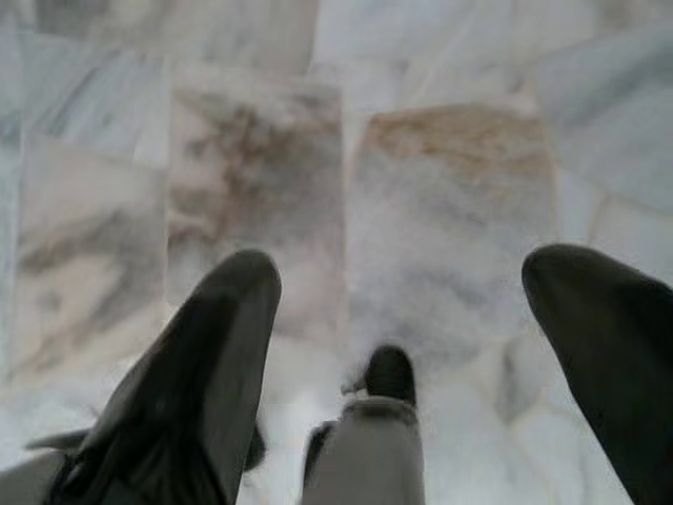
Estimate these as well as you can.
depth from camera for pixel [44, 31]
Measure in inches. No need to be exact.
34 inches
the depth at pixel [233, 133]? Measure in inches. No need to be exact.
29 inches
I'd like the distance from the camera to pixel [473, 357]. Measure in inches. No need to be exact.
24 inches
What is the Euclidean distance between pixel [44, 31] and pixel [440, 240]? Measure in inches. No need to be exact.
36 inches
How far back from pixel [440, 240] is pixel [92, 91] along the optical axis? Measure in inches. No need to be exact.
7 inches
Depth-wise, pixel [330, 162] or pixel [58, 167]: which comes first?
Pixel [330, 162]
